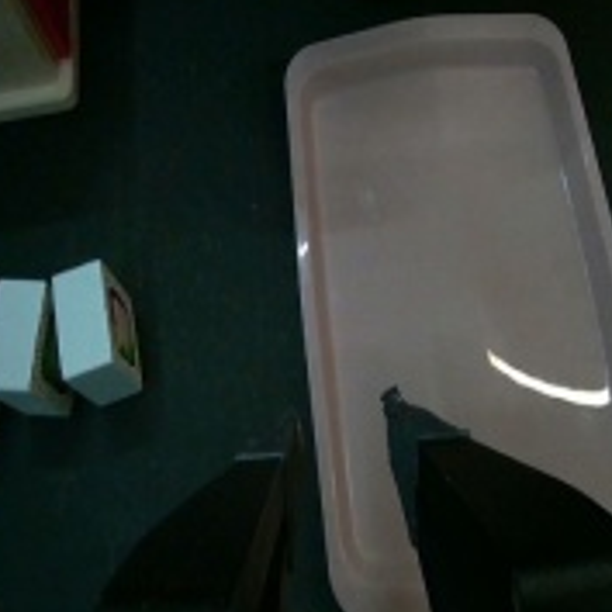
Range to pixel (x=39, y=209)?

Roughly 28 centimeters.

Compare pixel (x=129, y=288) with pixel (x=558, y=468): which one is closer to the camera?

Pixel (x=558, y=468).

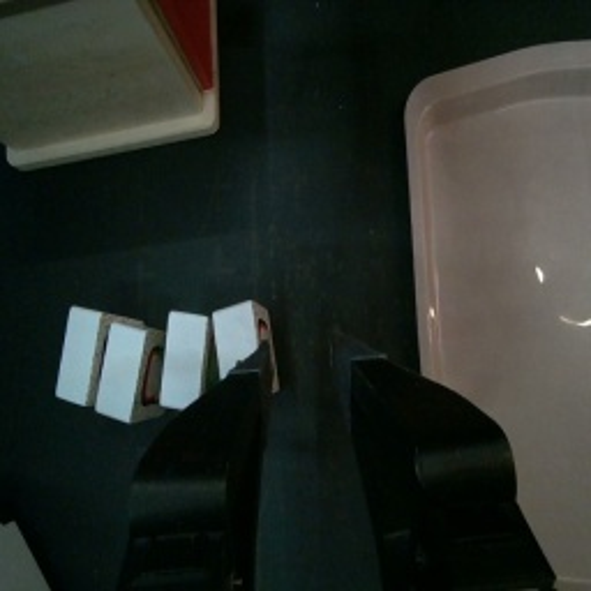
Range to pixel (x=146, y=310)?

Roughly 22 centimeters.

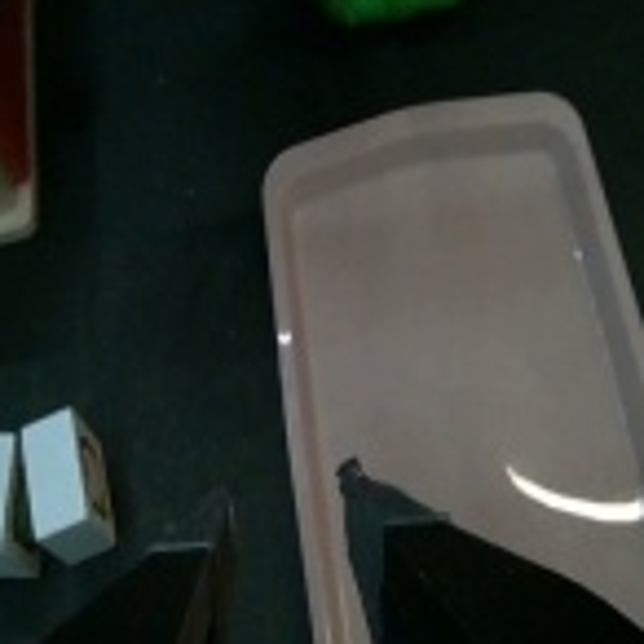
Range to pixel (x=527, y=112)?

Roughly 33 centimeters.

